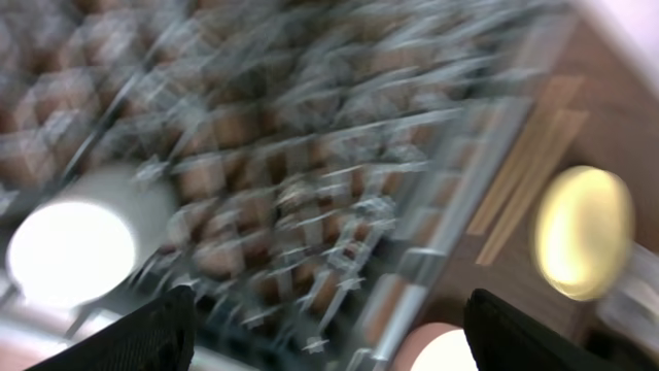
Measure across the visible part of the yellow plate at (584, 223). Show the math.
True size ~ 18.4 cm
Edges: (568, 295), (599, 170)
Size in the image = sqrt((599 - 568)**2 + (295 - 170)**2) = 129 px
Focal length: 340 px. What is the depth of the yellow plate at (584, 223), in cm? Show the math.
Distance from the camera = focal length * true size / size in the image = 340 * 18.4 / 129 = 48.5 cm
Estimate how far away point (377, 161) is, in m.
0.351
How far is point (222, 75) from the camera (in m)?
0.288
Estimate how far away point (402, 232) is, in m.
0.319
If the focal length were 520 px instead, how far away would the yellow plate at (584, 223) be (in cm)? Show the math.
Distance from the camera = focal length * true size / size in the image = 520 * 18.4 / 129 = 74.2 cm
